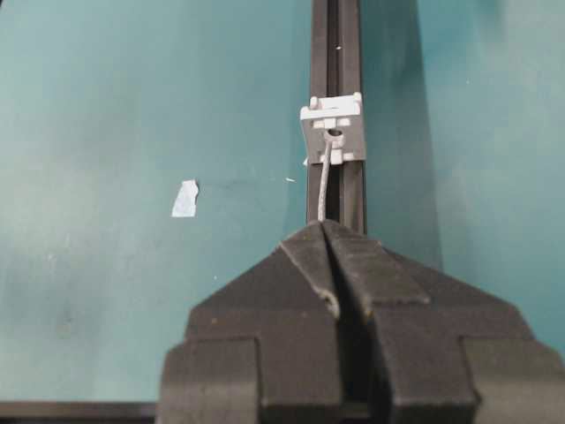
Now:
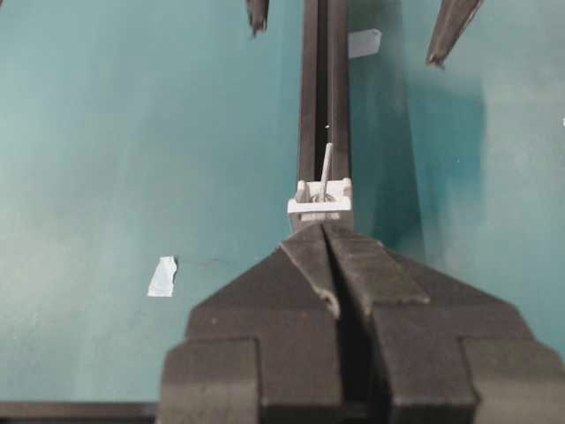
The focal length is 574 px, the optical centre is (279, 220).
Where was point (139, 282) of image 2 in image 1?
[163, 204]
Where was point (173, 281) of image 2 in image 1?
[195, 202]
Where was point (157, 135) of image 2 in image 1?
[175, 67]
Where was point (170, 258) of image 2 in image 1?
[192, 181]
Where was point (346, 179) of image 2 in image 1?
[357, 94]
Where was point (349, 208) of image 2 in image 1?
[358, 113]
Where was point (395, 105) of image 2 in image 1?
[406, 30]
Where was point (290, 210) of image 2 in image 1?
[302, 117]
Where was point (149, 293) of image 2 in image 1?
[173, 214]
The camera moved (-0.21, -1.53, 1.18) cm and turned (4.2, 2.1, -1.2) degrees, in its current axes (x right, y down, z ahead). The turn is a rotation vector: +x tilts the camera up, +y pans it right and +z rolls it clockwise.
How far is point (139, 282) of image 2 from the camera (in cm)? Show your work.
Match in image 1: (163, 204)
Lens distortion: small
With the camera's turn undone = (163, 204) rotated by (-4.2, -2.1, 1.2) degrees = (141, 243)
Disparity in y = 243 − 282 = -39 px
Pixels from centre = 243 − 220 = 23 px
Depth = (focal length × move down − pixels from centre × move ahead) ÷ disparity = (574 × (-1.53) − 23 × 1.18) ÷ (-39) = (-878.22 − 27.14) ÷ (-39) = -905.36 ÷ (-39) = 23.2 cm
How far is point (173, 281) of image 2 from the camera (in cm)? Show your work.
Match in image 1: (195, 202)
Lens distortion: small
With the camera's turn undone = (195, 202) rotated by (-4.2, -2.1, 1.2) degrees = (173, 242)
Disparity in y = 242 − 281 = -39 px
Pixels from centre = 242 − 220 = 22 px
Depth = (focal length × move down − pixels from centre × move ahead) ÷ disparity = (574 × (-1.53) − 22 × 1.18) ÷ (-39) = (-878.22 − 25.96) ÷ (-39) = -904.18 ÷ (-39) = 23.2 cm
